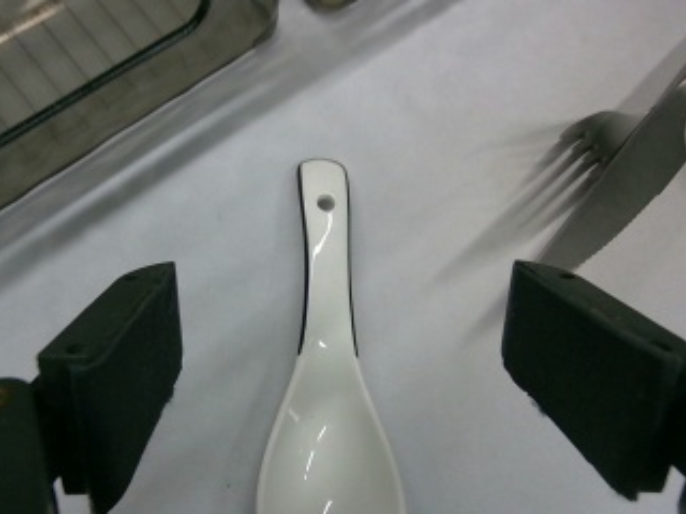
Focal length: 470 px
Depth estimate for the spot at pixel (194, 485), please. In cm, please. A rough figure will do. Don't use digits. -> Fourteen centimetres
The white spoon at (324, 410) vs the spot at pixel (461, 20): is the first one nearer the camera? (yes/no) -> Yes
The spot at pixel (58, 24) — depth? In cm, please. A rough figure will do. Don't use digits. -> Sixteen centimetres
Farther one, the spot at pixel (202, 461) or the spot at pixel (311, 91)? -> The spot at pixel (311, 91)
